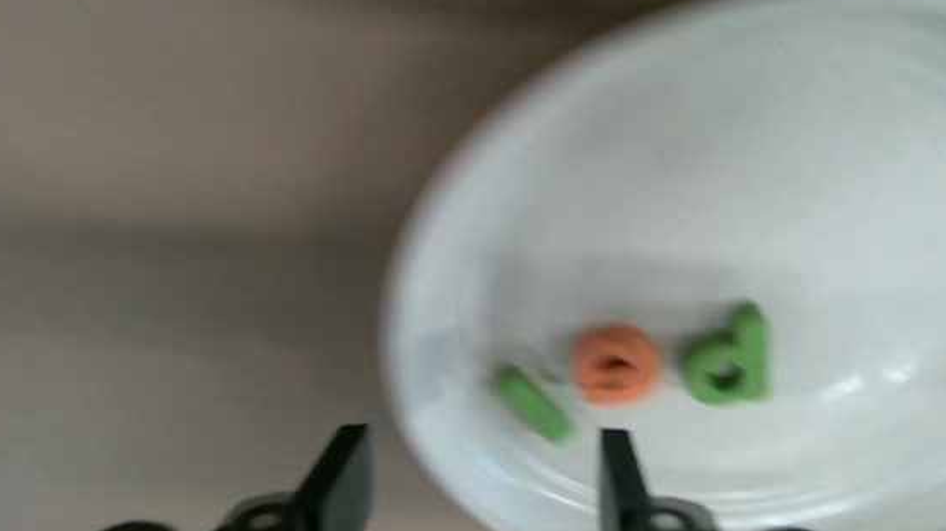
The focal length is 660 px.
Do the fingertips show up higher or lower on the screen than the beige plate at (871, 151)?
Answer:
lower
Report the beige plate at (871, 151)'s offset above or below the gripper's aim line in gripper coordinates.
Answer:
up: 77 mm
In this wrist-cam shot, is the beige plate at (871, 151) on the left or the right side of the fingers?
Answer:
right
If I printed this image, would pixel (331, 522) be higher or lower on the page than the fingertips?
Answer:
lower
